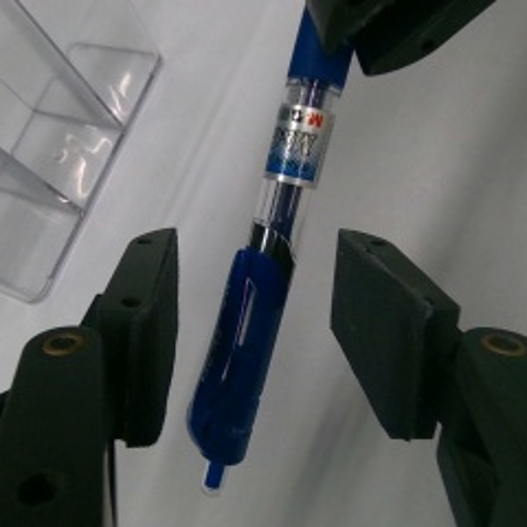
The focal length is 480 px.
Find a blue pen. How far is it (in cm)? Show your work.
Location: (225, 405)
Edges: (242, 248), (292, 261)
Span in the image = √((292 − 242)² + (261 − 248)²) = 52 px
Physical span ≈ 1.1 cm
Distance from the camera = focal length × physical span / span in the image = 480 × 1.1 / 52 = 10.2 cm
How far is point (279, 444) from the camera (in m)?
0.153
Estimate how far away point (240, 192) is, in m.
0.186
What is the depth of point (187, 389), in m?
0.168
